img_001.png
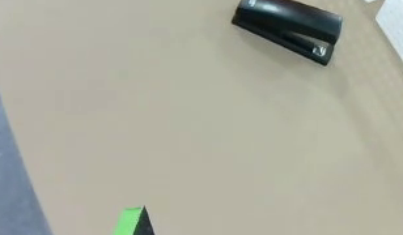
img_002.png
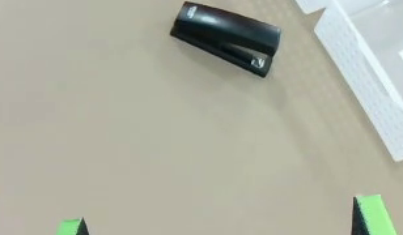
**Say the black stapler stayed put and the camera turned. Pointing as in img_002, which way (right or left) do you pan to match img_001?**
Left

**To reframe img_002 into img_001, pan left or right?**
Left

